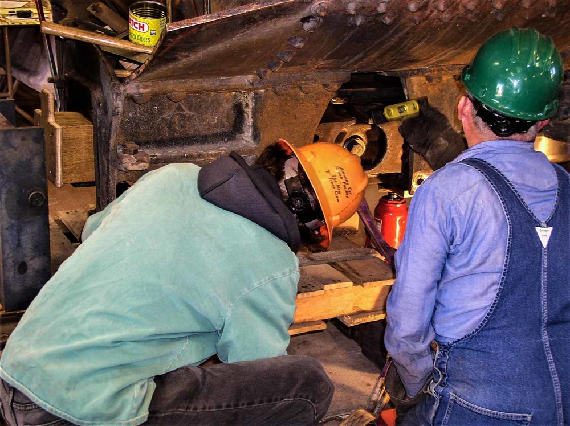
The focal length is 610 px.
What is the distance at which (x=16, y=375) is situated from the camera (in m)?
1.63

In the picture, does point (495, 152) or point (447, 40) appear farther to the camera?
point (447, 40)

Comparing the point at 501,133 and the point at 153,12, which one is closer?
the point at 501,133

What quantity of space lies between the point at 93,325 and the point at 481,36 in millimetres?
2289

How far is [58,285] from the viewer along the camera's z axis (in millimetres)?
1687

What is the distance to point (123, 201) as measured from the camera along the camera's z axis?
6.01 ft

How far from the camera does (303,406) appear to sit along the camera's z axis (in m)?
1.98

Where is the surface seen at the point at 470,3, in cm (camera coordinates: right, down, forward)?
(79, -90, 259)

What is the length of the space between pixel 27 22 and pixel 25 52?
69.0 inches

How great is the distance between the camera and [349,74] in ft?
9.95

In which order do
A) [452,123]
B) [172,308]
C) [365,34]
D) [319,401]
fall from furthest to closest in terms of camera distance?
[452,123] → [365,34] → [319,401] → [172,308]

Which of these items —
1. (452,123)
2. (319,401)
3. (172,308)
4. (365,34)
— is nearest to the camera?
(172,308)

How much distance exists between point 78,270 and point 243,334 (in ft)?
1.67

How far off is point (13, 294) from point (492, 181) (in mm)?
1871

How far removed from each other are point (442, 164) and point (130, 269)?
6.91ft

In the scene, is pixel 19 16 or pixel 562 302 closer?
pixel 562 302

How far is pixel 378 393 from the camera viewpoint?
9.92 ft

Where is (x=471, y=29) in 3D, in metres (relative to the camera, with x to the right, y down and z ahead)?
(0.88, -0.86, 2.86)

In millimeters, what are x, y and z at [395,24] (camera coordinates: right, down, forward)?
(479, -814, 2621)

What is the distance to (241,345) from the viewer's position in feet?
6.04

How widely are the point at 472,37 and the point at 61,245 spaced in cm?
231

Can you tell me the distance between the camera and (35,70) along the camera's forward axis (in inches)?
192

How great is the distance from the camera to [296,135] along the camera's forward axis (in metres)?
3.04
